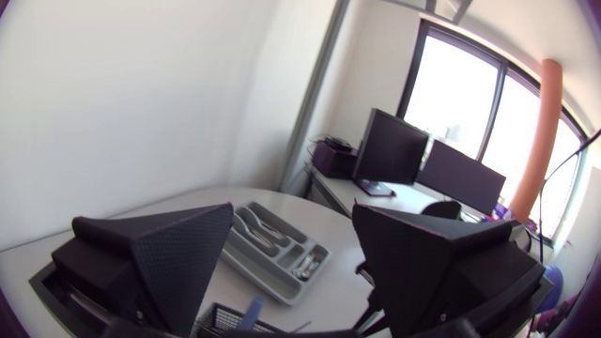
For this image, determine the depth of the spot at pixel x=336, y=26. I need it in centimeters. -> The spot at pixel x=336, y=26 sits about 82 cm away.
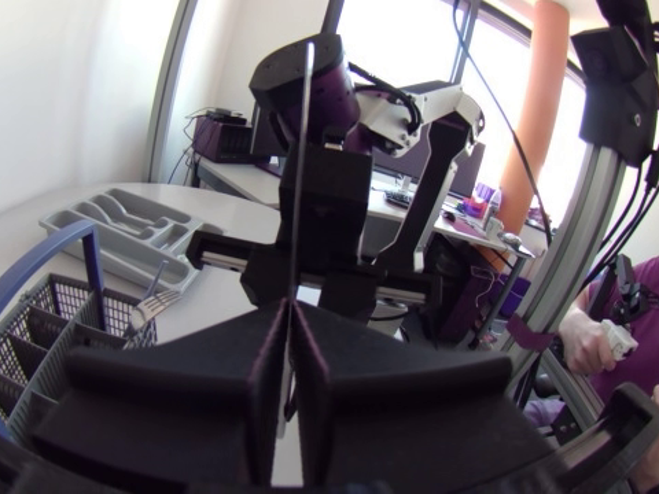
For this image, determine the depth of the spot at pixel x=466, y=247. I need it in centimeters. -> The spot at pixel x=466, y=247 sits about 197 cm away.
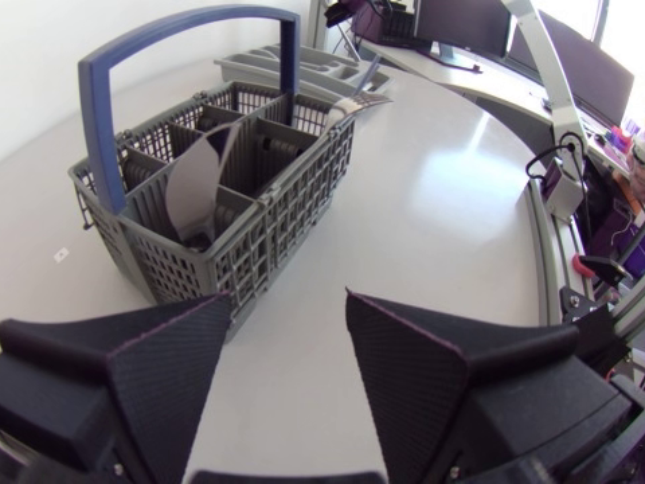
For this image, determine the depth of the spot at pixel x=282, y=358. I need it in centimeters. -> The spot at pixel x=282, y=358 sits about 23 cm away.
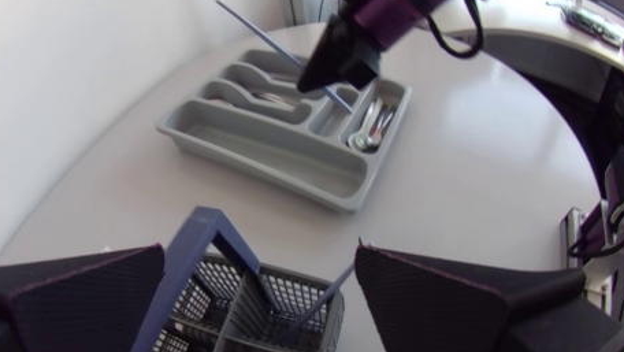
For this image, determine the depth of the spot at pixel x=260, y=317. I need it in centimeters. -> The spot at pixel x=260, y=317 sits about 26 cm away.
